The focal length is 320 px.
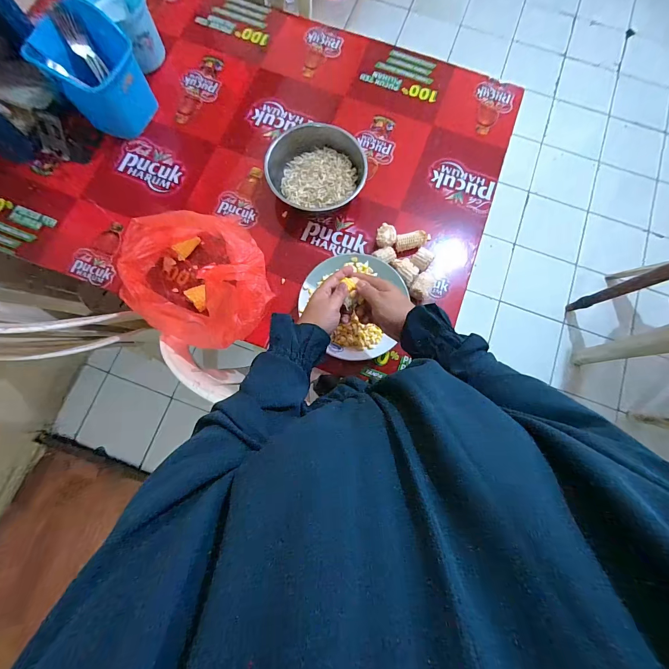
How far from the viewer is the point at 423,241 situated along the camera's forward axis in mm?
643

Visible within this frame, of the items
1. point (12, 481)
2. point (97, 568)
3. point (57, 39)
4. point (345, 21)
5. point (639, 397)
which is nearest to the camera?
point (97, 568)

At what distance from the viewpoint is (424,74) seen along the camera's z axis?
0.745 m

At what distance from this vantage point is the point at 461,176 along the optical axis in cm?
70.0

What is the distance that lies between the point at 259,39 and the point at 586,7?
6.853 ft

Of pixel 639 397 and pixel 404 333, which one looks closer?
pixel 404 333

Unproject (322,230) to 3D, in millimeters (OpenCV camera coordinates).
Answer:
(-25, -222, 672)

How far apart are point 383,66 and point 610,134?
160.1cm

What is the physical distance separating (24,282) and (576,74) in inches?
99.60

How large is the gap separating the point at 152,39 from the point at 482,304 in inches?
55.30

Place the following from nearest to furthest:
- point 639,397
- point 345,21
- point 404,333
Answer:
point 404,333, point 639,397, point 345,21

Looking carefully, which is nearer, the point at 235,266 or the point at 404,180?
the point at 235,266

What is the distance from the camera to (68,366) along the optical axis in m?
1.312

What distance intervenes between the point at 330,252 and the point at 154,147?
462 mm

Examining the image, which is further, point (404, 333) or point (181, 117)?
point (181, 117)

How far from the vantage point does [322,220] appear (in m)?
0.675

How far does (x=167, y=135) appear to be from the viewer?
0.705 metres

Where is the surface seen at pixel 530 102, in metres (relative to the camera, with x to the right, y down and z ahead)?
(1.016, -1.202, 1.636)

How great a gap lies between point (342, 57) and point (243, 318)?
71.7 cm

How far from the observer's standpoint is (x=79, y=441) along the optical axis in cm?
124.8

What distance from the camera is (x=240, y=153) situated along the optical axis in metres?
0.703

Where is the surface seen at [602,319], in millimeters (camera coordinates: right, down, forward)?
(1208, -67, 1419)

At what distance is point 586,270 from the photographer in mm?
1459
